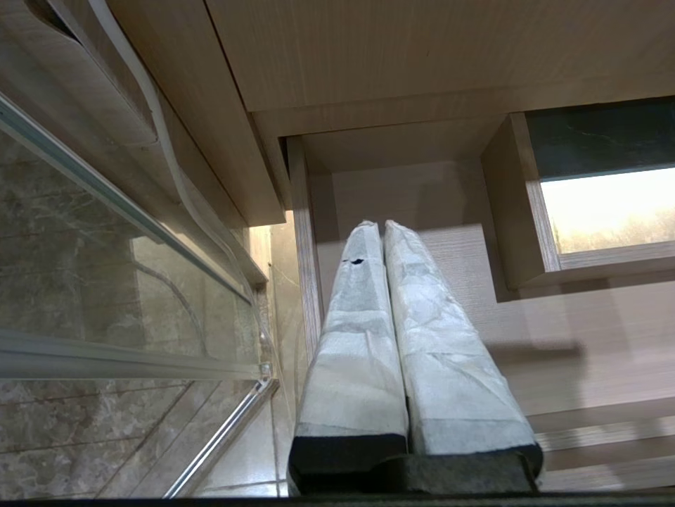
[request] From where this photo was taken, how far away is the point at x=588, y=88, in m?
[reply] 0.451 m
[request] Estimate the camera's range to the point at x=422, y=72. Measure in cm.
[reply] 38.8 cm
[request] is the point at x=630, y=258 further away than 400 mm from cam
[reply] yes
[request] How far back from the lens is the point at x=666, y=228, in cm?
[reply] 64.3 cm
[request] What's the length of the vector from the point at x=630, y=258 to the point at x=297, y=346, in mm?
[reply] 536 mm
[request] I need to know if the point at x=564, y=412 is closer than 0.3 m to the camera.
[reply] no
